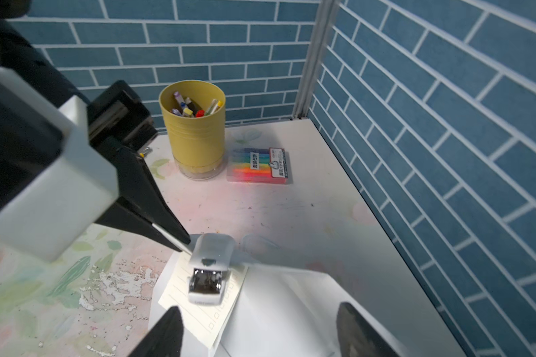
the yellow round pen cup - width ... 0.105 metres
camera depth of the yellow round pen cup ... 0.411 metres
